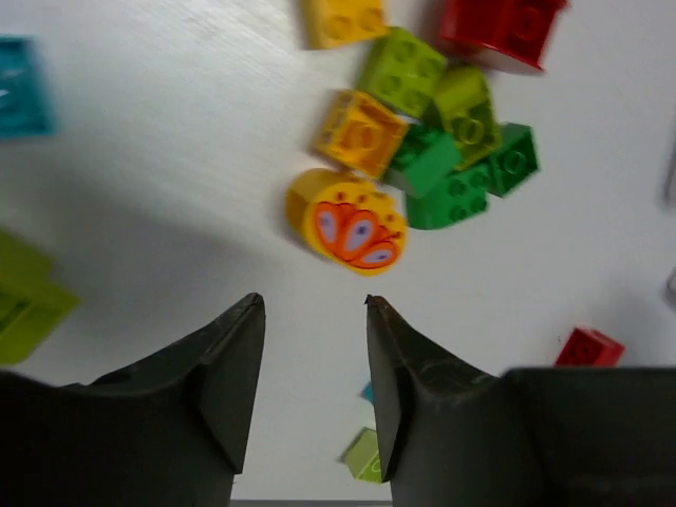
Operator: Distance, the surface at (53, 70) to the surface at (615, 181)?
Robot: ~0.379 meters
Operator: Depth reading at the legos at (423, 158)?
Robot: ~0.208 meters
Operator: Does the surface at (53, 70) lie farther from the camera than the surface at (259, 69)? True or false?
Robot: false
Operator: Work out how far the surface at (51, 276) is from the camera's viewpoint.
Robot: ~0.187 meters
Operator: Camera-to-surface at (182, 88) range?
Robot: ~0.179 meters
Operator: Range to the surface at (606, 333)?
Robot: ~0.428 meters
